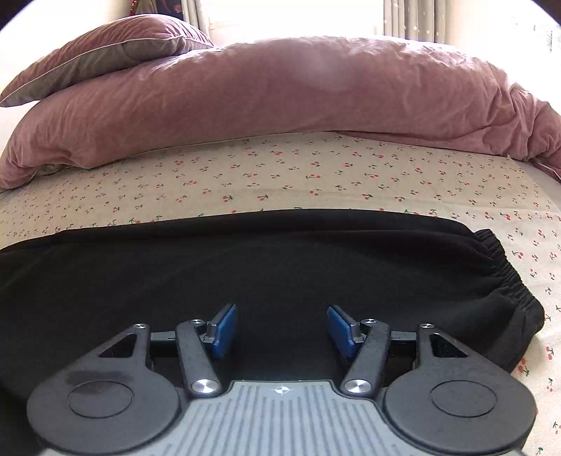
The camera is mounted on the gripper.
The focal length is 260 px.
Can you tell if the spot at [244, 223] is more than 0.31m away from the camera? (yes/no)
No.
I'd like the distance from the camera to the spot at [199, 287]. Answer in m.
0.190m.
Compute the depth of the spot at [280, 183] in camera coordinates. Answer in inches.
11.7in.
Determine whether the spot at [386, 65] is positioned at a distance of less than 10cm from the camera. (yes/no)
No.
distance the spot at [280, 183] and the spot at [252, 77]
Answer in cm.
18.5cm.
